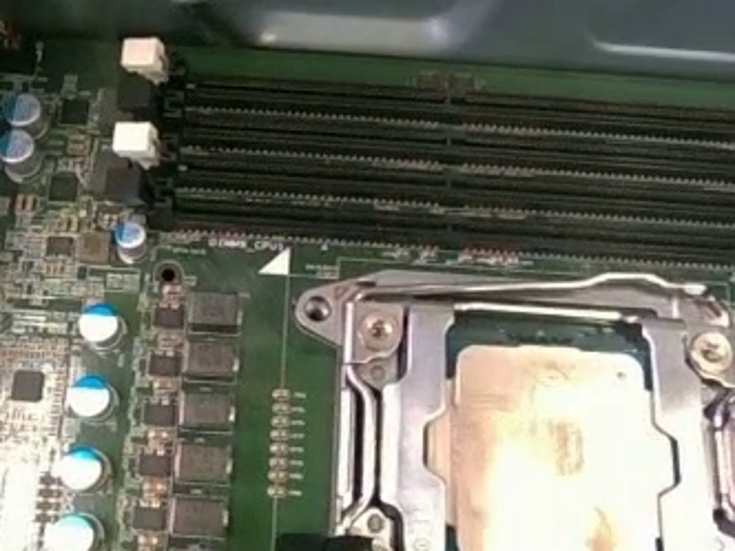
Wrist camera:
Prompt: Does this frame include the cpu cover? Yes or no?
Response: Yes

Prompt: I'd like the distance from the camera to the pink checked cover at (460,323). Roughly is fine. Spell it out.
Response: Not in view

